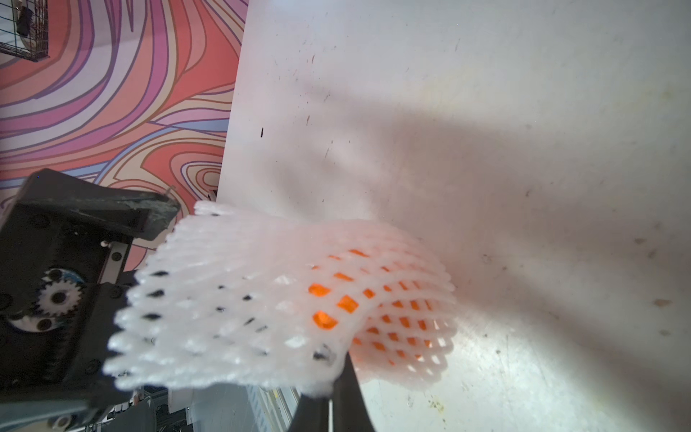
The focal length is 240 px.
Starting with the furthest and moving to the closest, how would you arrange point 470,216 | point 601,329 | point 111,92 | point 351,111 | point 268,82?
point 111,92, point 268,82, point 351,111, point 470,216, point 601,329

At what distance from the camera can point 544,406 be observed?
4.24 inches

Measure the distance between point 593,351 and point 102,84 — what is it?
707 millimetres

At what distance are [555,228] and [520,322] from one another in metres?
0.044

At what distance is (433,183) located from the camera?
152 millimetres

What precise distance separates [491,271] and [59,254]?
246mm

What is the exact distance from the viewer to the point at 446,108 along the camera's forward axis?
0.148 metres

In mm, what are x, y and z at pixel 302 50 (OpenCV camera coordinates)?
(-37, -186, 292)

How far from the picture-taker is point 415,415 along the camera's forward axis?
155 millimetres

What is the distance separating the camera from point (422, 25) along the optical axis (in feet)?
0.538

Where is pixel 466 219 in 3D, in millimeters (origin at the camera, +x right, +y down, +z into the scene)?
(75, 2, 136)

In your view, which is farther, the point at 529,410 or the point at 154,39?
the point at 154,39

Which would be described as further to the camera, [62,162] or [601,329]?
[62,162]

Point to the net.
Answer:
[262,306]

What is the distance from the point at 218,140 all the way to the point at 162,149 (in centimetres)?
11.9

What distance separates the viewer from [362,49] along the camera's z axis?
20.9 centimetres

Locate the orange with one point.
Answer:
(347, 303)

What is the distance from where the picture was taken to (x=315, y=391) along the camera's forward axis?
67 mm

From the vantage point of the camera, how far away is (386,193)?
18.0cm
